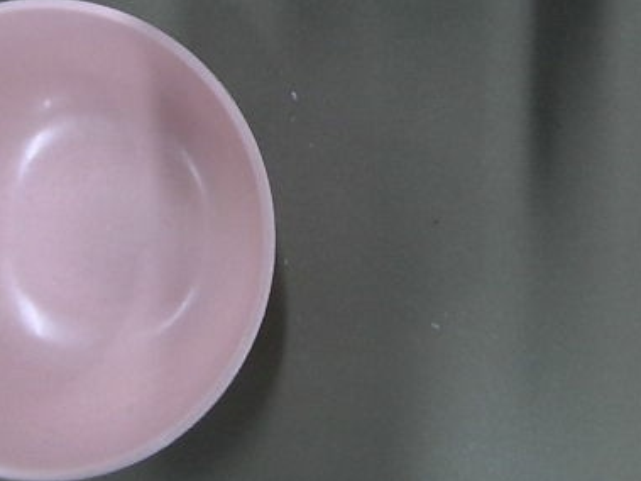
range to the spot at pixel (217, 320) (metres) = 0.252
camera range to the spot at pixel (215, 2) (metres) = 0.268
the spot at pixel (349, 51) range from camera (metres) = 0.264
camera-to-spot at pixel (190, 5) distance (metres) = 0.269
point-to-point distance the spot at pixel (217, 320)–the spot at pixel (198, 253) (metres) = 0.030
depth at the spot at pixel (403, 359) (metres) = 0.268
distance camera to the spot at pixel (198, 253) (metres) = 0.271
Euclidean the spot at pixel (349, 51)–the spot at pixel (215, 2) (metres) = 0.050
